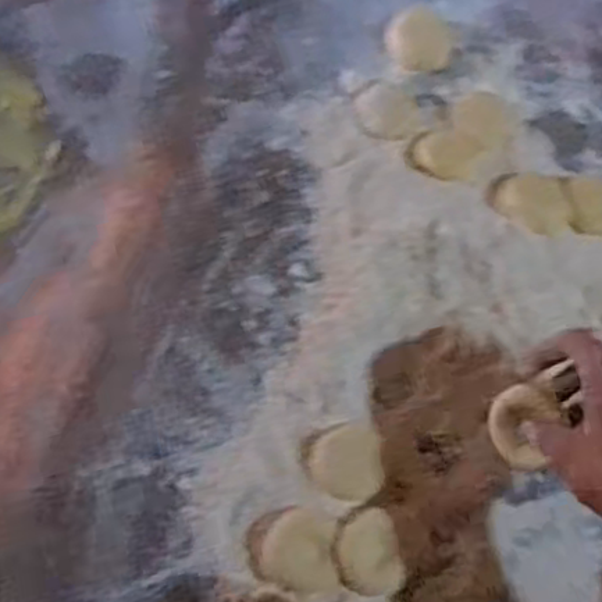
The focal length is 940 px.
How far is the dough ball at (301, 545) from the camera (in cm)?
55.6
